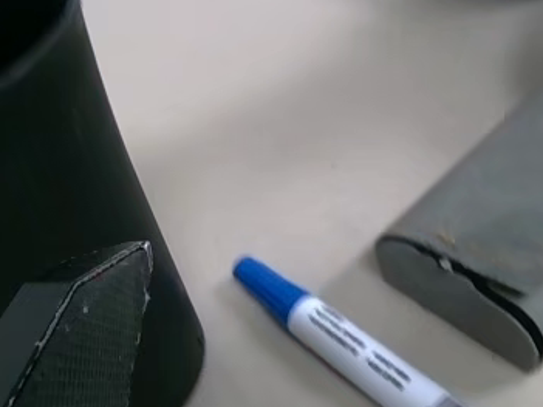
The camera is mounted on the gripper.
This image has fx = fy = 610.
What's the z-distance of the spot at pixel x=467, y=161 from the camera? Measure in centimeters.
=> 19.3 cm.
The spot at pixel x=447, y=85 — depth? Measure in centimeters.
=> 26.5 cm.
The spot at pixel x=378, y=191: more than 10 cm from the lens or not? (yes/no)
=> Yes.
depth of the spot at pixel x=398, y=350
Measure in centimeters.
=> 18.4 cm.
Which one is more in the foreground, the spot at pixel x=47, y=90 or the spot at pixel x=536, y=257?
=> The spot at pixel x=47, y=90.
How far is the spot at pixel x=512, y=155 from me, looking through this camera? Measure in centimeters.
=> 19.0 cm.
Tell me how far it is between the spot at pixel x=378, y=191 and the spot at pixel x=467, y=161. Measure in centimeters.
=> 4.5 cm.
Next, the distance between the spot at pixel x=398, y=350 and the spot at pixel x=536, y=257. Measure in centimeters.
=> 5.1 cm.
